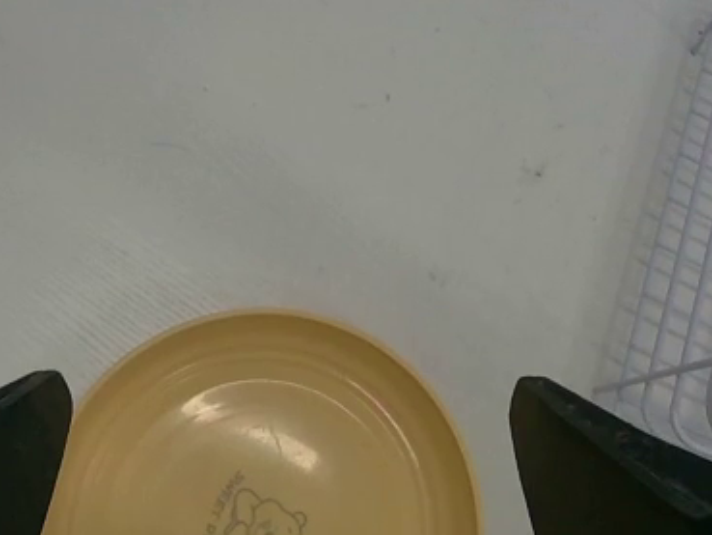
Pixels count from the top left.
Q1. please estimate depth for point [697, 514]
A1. Roughly 8.1 centimeters.

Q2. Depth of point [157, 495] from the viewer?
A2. Estimated at 32.9 centimeters.

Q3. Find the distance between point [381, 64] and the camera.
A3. About 42.0 centimeters.

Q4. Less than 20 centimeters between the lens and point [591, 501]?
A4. yes

